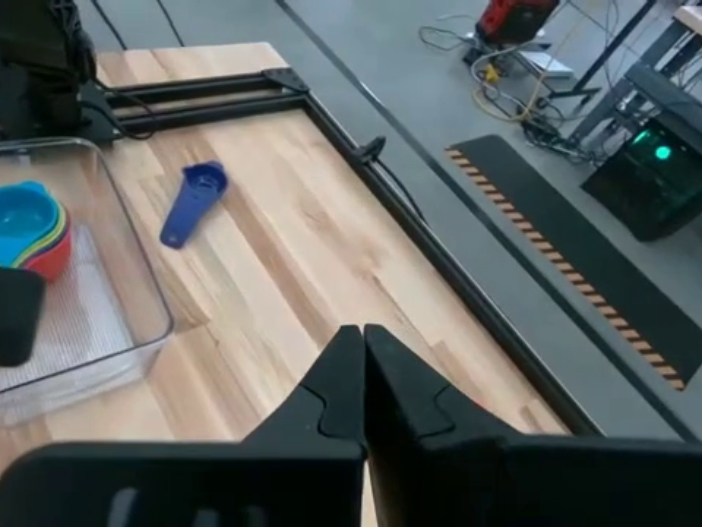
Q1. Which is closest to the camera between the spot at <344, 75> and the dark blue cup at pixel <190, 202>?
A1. dark blue cup at pixel <190, 202>

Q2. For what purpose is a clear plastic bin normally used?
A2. It is normally used for storing and organizing items.

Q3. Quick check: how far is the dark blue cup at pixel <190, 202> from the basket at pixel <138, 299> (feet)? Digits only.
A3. 0.4

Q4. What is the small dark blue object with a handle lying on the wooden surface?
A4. A measuring scoop

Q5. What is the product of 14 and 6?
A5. Eighty-four

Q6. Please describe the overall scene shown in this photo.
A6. A black gripper extends over a light wooden tabletop, on which a dark blue scoop and a clear container holding colorful nested cups are placed. Black metal bars run along the edges of the table. Beyond it, a grey floor holds a dark mat with a striped edge, cables and assorted equipment.

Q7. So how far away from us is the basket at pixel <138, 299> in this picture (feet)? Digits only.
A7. 1.6

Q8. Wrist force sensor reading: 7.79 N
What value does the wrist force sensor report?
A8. The wrist force sensor reports 7.79 N.

